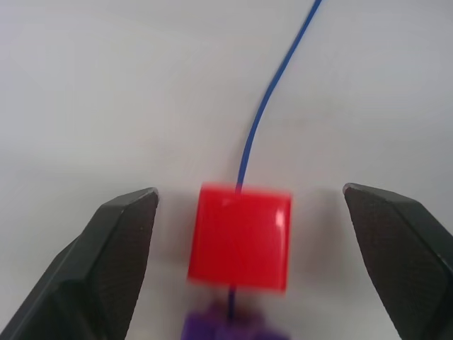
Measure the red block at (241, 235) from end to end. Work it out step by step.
Physical size ≈ 3.0 cm
Edge pixels: (236, 287), (246, 188)
Size in the image = √((246 - 236)² + (287 - 188)²) = 100 px
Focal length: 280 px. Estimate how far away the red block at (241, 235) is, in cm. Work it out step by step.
Depth = focal length · physical size / size in the image = 280 · 3.0 / 100 = 8.4 cm
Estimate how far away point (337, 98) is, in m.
0.127
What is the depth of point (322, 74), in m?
0.131
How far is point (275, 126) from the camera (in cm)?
12.4
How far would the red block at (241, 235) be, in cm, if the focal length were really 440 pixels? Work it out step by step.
Depth = focal length · physical size / size in the image = 440 · 3.0 / 100 = 13.2 cm
